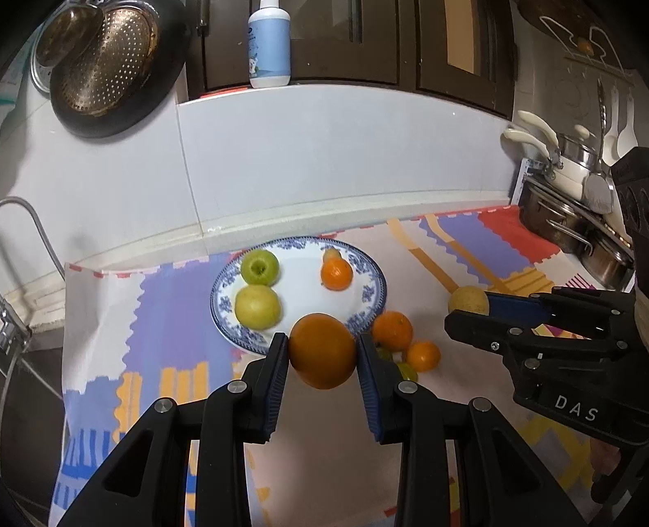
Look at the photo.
- Would you say the large orange seen at (323, 351) sits under 8 inches away from the camera?
(A) Yes (B) No
- (A) Yes
- How far is the spot at (289, 369) from me, looking through this camera?
(A) 3.0 inches (B) 6.2 inches (C) 4.3 inches (D) 8.9 inches
- (D) 8.9 inches
- The spot at (439, 443) further away than the spot at (249, 198)?
(A) Yes (B) No
- (B) No
